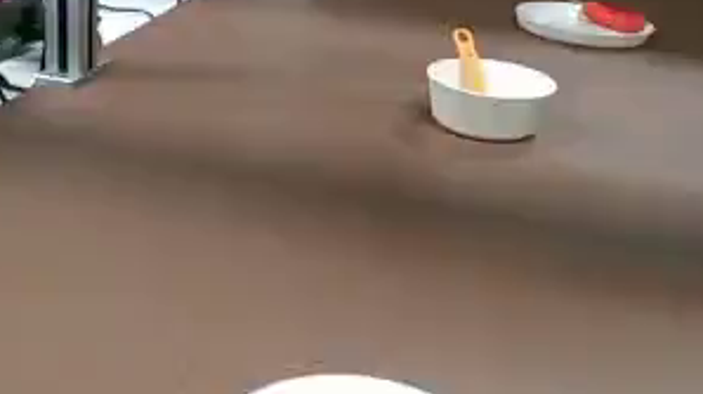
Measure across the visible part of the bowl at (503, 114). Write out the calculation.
Actual size: about 10.3 cm
Opposite edges: (430, 100), (546, 100)
Size in the image = 546 - 430 = 116 px
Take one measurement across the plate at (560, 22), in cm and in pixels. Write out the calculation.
Actual size: about 17.5 cm
Opposite edges: (516, 14), (651, 37)
Size in the image = sqrt((651 - 516)^2 + (37 - 14)^2) = 137 px
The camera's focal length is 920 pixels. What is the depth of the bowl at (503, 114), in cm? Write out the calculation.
Depth = focal length * actual size / size in the image = 920 * 10.3 / 116 = 81.7 cm
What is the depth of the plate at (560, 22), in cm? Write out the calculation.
Depth = focal length * actual size / size in the image = 920 * 17.5 / 137 = 117.5 cm
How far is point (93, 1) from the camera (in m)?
0.887
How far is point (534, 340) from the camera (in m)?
0.526
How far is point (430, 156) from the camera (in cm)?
77.7
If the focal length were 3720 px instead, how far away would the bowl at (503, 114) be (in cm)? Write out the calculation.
Depth = focal length * actual size / size in the image = 3720 * 10.3 / 116 = 330.3 cm
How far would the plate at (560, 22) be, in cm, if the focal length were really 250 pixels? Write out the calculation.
Depth = focal length * actual size / size in the image = 250 * 17.5 / 137 = 31.9 cm
